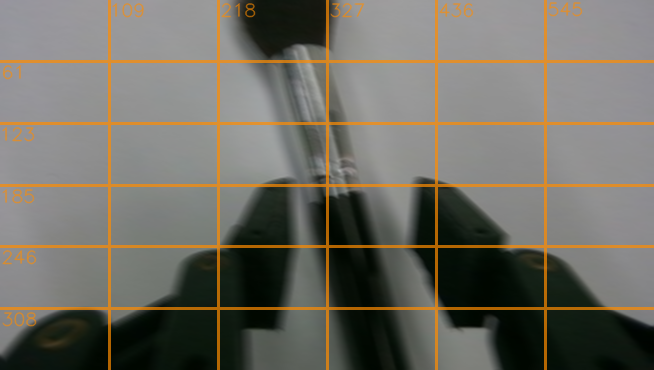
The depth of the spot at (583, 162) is 0.141 m.
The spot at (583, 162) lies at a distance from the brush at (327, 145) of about 0.119 m.
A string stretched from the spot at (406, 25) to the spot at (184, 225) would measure 0.118 m.
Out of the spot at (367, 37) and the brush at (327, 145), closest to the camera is the brush at (327, 145).
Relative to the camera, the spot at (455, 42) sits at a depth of 0.143 m.
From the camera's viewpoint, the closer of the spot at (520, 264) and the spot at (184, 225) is the spot at (520, 264).
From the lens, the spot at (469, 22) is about 0.146 m away.
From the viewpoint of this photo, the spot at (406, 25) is 0.141 m away.
